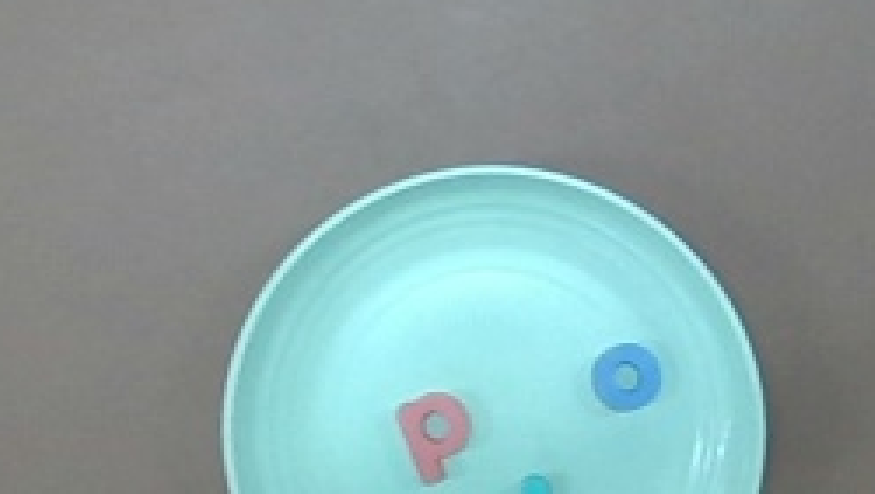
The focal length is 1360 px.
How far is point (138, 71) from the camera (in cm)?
51.3
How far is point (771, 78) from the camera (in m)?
0.49
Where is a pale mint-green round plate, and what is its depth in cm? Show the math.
Position in the image: (498, 404)
Opposite edges: (225, 432), (764, 432)
Size in pixels = 764 - 225 = 539 px
Actual size: about 19.4 cm
Distance from the camera = focal length * actual size / size in pixels = 1360 * 19.4 / 539 = 48.9 cm
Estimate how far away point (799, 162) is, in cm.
49.7
